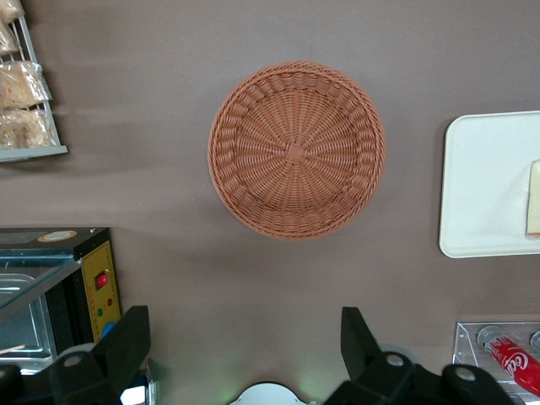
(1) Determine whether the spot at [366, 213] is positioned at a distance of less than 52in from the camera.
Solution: yes
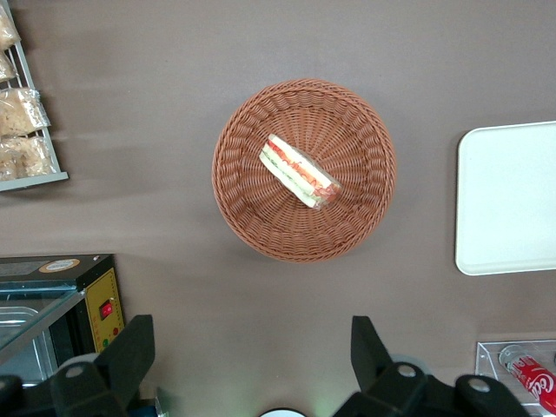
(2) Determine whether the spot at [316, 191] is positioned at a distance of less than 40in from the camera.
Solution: yes
